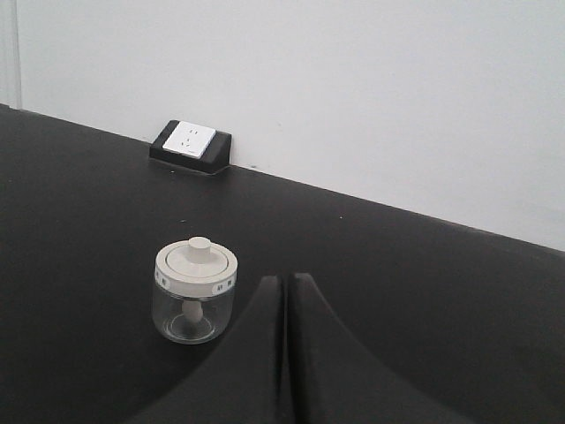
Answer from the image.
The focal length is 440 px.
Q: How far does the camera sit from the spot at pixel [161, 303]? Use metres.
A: 0.424 meters
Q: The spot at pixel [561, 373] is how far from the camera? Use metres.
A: 0.498 meters
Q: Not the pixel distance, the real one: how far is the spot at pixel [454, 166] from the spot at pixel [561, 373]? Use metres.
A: 0.423 meters
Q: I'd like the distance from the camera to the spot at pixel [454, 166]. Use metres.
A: 0.832 meters
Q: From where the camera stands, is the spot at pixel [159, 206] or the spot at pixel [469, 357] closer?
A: the spot at pixel [469, 357]
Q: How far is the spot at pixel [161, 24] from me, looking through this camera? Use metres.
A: 0.918 meters
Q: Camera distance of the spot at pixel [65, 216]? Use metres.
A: 0.647 meters
